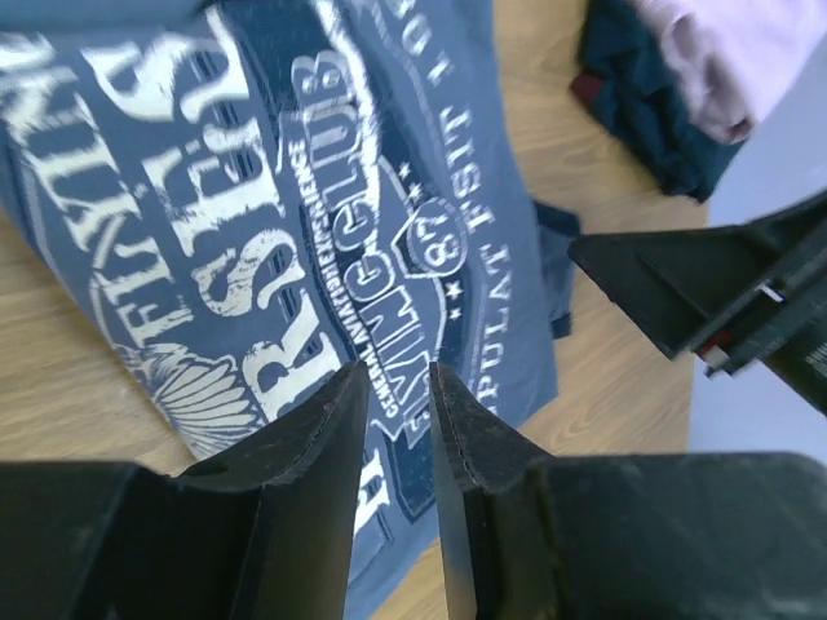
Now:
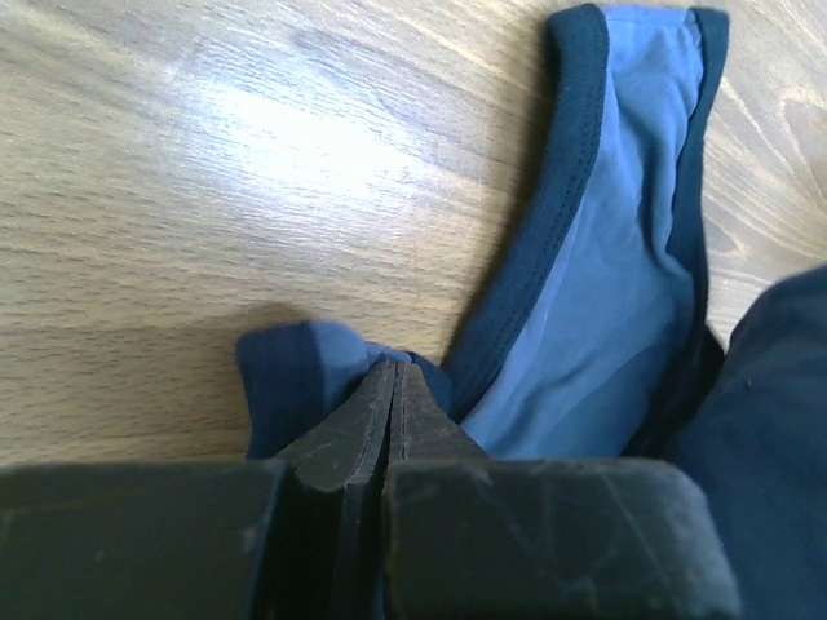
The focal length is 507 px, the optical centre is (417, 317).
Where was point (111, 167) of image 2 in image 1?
out of view
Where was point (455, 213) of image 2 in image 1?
out of view
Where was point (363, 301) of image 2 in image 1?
out of view
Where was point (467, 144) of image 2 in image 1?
out of view
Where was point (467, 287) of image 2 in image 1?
out of view
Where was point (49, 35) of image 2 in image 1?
out of view
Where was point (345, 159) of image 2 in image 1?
out of view
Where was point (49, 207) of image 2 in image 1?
out of view
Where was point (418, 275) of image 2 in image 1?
out of view
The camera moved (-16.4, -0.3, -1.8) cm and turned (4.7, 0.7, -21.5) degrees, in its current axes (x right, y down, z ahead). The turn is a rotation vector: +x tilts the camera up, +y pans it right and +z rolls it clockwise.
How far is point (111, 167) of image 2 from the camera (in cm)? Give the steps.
Match in image 1: out of view, so can't triangulate
Depth by eye ~ 9.4 cm
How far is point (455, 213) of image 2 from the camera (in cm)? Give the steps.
Match in image 1: out of view, so can't triangulate
Depth by eye ~ 14.8 cm
